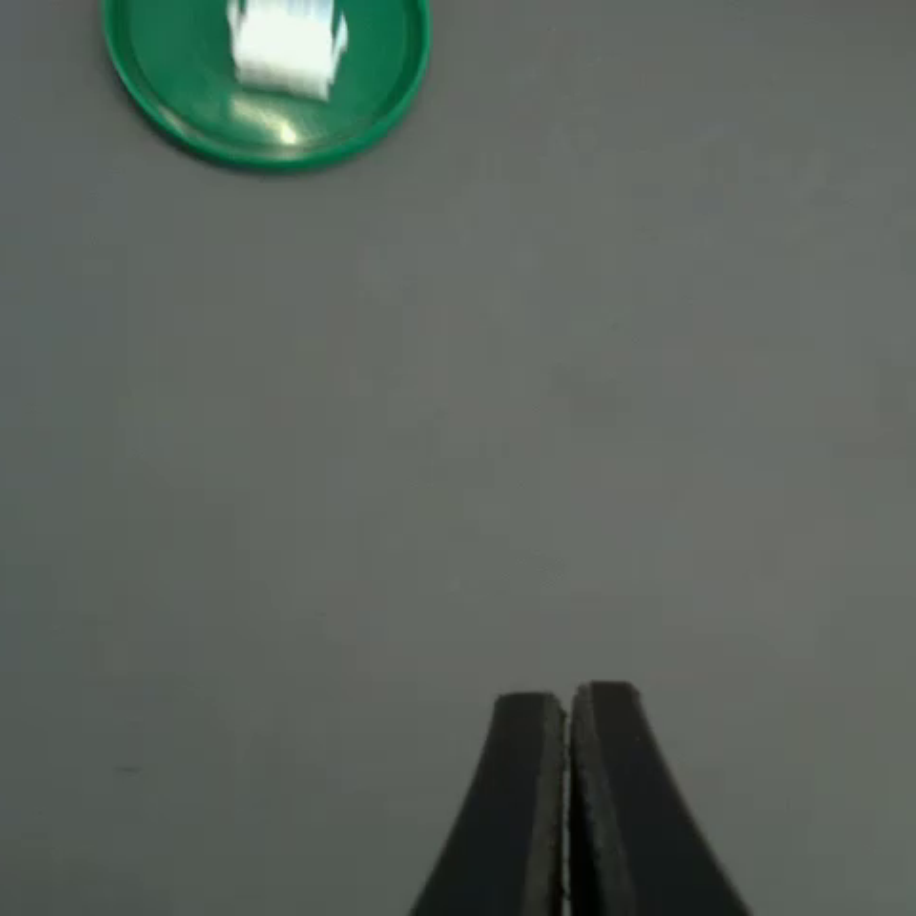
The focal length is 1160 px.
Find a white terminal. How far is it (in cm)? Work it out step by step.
Pixel: (289, 44)
Opposite edges: (231, 50), (340, 50)
Span in pixels = 340 - 231 = 109 px
Physical span ≈ 2.9 cm
Depth = focal length · physical span / span in pixels = 1160 · 2.9 / 109 = 30.9 cm
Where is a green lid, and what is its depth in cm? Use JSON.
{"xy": [187, 94], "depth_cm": 31.4}
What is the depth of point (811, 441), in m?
0.324
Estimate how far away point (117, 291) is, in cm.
30.0
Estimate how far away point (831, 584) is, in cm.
31.4
